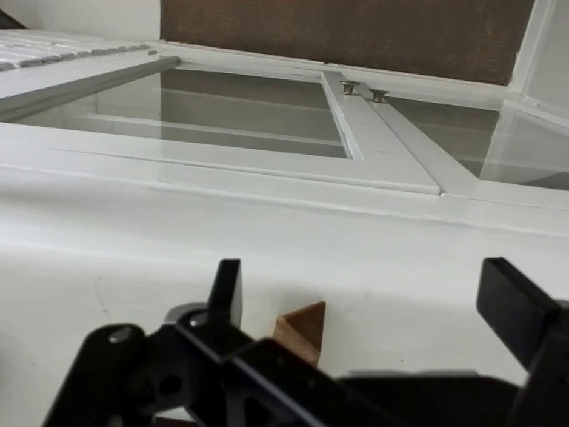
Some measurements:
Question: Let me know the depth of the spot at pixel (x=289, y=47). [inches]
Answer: 53.6 in

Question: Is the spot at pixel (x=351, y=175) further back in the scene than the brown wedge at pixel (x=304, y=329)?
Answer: Yep

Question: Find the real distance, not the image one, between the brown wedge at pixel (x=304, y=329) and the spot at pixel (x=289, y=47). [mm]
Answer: 1292 mm

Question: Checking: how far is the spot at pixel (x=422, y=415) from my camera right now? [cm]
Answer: 8.5 cm

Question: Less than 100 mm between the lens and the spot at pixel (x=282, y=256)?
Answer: Nope

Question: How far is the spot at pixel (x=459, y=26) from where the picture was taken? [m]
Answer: 1.307 m

